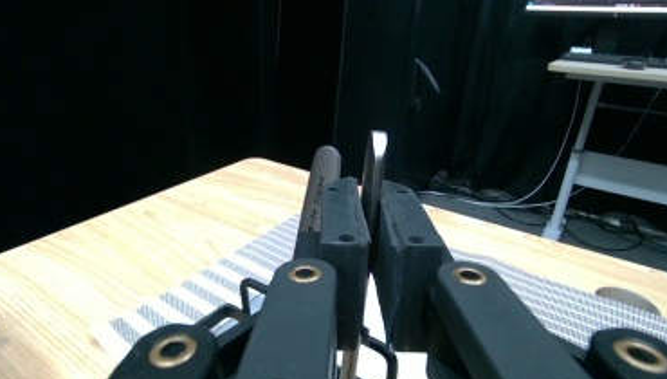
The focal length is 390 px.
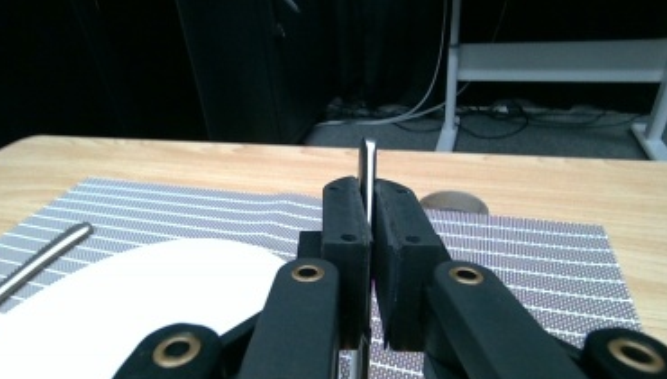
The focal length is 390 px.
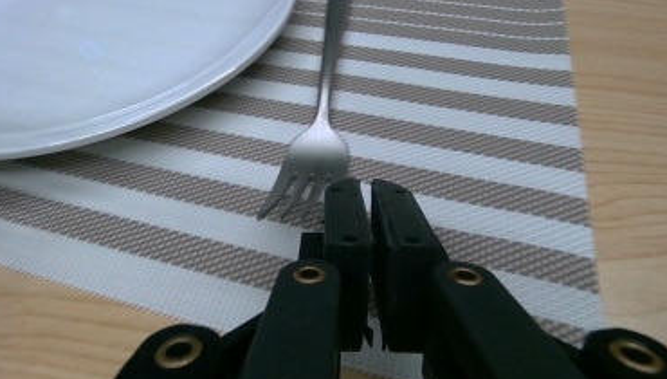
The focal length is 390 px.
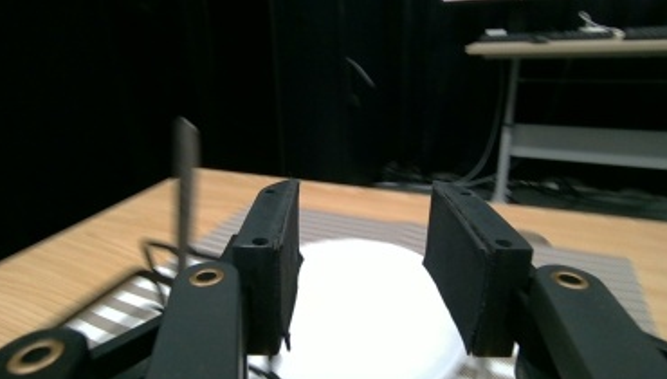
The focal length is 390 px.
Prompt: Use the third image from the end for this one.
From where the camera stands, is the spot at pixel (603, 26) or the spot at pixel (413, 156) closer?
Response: the spot at pixel (413, 156)

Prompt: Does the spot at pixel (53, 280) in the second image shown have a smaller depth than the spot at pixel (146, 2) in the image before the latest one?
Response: no

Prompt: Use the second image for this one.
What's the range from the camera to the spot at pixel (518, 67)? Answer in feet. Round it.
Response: 5 feet

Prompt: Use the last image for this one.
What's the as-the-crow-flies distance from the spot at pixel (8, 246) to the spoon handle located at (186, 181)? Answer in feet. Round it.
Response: 4 feet

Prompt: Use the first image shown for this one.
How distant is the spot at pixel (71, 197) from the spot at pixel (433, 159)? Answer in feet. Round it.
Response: 5 feet

